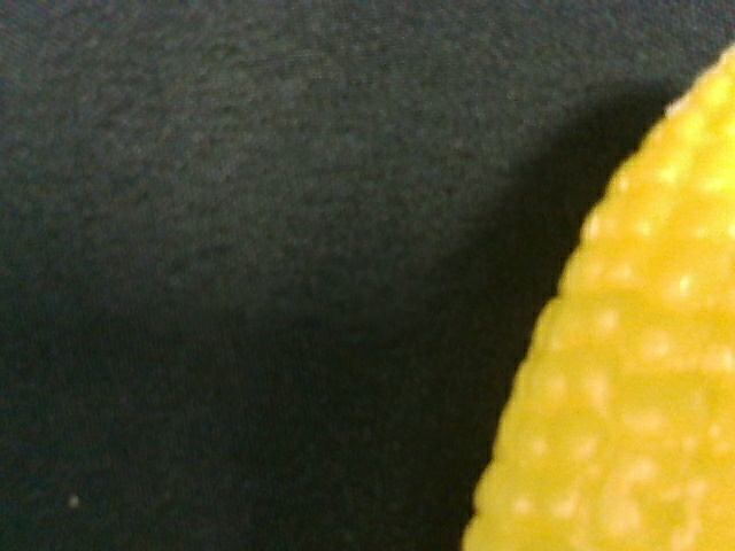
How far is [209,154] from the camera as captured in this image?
0.246 feet

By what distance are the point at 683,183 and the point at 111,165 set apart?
0.184 feet

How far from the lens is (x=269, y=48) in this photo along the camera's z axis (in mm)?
75

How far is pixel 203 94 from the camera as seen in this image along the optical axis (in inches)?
2.96

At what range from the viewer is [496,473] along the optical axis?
5.8cm

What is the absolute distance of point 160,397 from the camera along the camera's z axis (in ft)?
0.247

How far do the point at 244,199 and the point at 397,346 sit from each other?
0.075 ft

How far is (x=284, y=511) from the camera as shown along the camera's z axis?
0.075m

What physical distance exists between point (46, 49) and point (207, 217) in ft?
0.081

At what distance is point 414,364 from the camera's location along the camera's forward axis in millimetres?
75

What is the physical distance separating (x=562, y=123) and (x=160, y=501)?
0.059m

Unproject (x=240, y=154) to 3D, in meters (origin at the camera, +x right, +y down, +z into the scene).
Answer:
(-0.014, -0.013, 0.075)

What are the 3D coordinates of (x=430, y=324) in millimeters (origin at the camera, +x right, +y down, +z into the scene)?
(7, 5, 75)

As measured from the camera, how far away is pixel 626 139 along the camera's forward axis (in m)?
0.075

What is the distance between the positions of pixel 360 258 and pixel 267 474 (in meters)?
0.025

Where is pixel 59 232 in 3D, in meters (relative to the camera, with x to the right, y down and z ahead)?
(-0.033, -0.005, 0.075)

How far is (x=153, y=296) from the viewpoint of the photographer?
0.075 m
